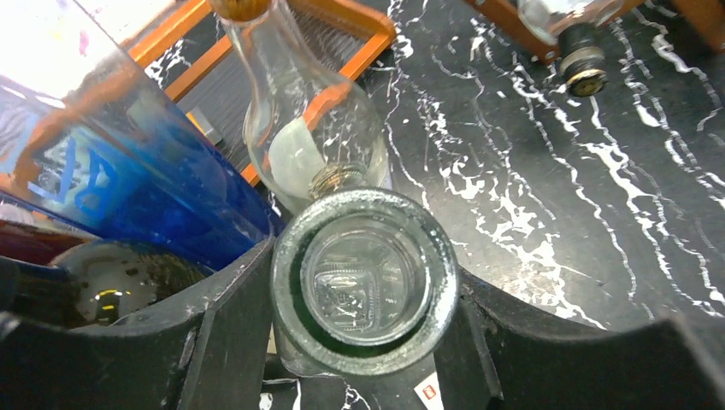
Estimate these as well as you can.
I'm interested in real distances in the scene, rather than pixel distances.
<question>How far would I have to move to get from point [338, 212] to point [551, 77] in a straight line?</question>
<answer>37.2 cm</answer>
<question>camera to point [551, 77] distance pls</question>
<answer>38.0 cm</answer>
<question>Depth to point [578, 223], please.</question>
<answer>31.6 cm</answer>
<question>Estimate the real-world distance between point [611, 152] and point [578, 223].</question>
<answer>8.0 cm</answer>
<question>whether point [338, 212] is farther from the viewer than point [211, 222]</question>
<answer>no</answer>
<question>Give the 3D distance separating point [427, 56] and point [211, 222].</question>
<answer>32.1 cm</answer>
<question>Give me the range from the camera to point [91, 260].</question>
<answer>14.0 cm</answer>
